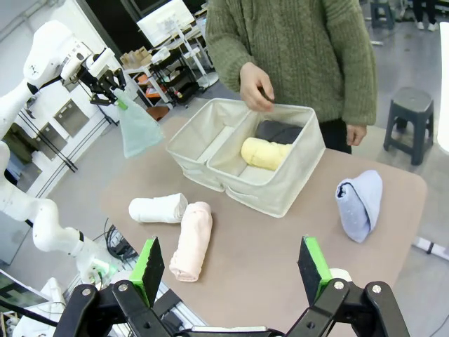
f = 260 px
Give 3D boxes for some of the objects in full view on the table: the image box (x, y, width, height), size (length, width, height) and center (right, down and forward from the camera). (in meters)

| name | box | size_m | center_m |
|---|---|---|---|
| blue rolled towel | [335, 170, 48, 73] | [0.187, 0.074, 0.184] | [0.310, 0.050, 0.491] |
| beige fabric storage box | [207, 105, 118, 113] | [0.298, 0.239, 0.146] | [0.126, -0.036, 0.717] |
| white rolled towel | [169, 202, 44, 80] | [0.217, 0.068, 0.082] | [-0.076, 0.201, 0.668] |

